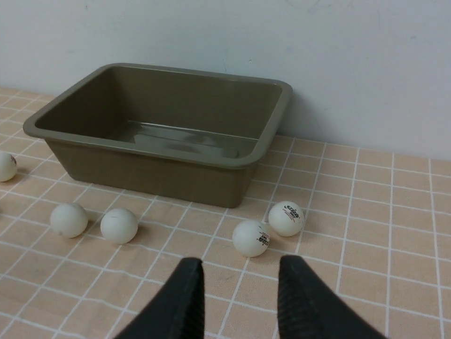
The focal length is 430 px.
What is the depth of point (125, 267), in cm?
46.0
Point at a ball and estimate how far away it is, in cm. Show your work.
Location: (119, 220)
Edges: (100, 226), (137, 226)
Span in the image = 137 - 100 = 37 px
True span ≈ 4.0 cm
Distance = focal length · true span / span in the image = 430 · 4.0 / 37 = 46.5 cm
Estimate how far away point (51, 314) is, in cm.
41.5
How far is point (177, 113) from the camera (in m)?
0.69
